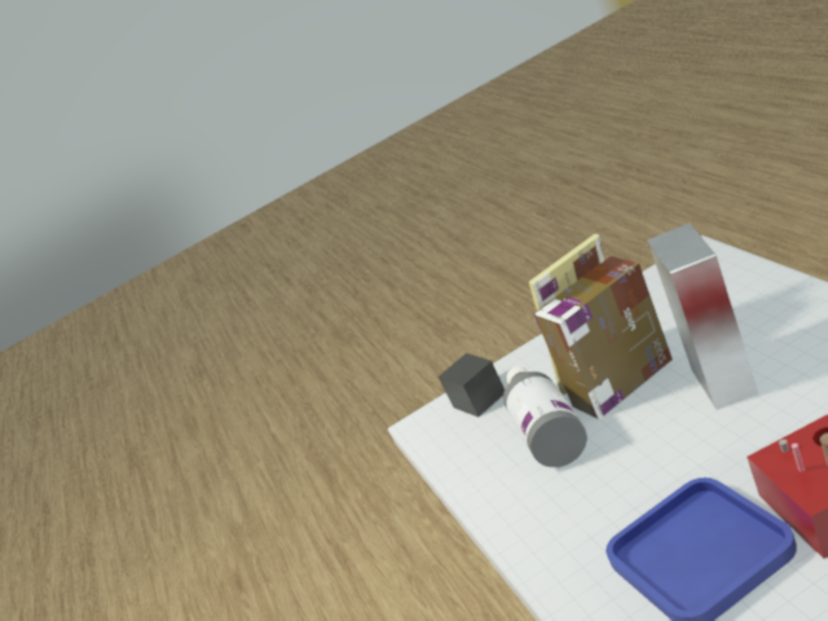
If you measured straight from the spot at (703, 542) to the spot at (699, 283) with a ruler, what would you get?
264 millimeters.
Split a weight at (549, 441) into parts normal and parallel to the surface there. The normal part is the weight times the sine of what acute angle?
0°.
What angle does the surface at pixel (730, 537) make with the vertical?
90°.
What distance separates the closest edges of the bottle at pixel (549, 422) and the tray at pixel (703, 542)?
139 millimeters.
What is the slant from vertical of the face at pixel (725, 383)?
0°.
